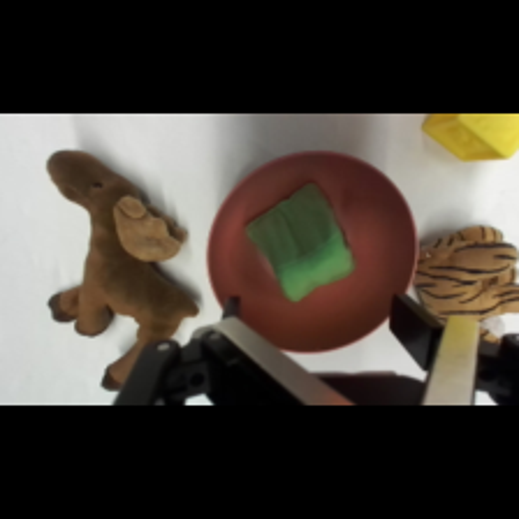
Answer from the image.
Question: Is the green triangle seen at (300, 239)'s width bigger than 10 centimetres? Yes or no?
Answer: no

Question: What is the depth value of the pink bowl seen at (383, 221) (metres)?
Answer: about 0.250 metres

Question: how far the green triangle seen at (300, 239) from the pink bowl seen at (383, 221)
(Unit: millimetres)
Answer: about 78 millimetres

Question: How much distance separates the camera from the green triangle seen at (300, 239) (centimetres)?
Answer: about 24.1 centimetres

